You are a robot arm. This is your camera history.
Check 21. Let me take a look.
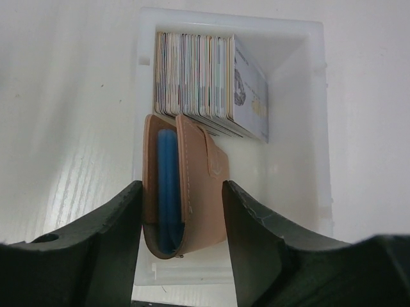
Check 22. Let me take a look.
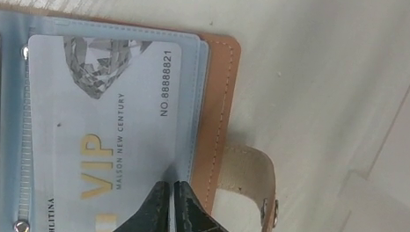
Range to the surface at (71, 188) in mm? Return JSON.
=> {"estimate_mm": 143}
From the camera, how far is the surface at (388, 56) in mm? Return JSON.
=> {"estimate_mm": 163}
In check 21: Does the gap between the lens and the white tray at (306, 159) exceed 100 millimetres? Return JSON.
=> {"estimate": true}
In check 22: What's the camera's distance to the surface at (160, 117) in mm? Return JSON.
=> {"estimate_mm": 146}
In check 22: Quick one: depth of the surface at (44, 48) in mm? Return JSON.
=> {"estimate_mm": 135}
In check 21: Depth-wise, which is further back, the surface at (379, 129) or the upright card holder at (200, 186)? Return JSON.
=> {"estimate": "surface at (379, 129)"}
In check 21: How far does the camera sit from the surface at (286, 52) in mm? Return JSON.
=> {"estimate_mm": 190}
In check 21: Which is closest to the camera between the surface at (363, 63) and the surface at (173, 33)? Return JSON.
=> {"estimate": "surface at (173, 33)"}
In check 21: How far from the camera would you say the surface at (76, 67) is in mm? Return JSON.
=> {"estimate_mm": 231}
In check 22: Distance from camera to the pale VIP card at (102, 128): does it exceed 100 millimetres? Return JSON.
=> {"estimate": true}
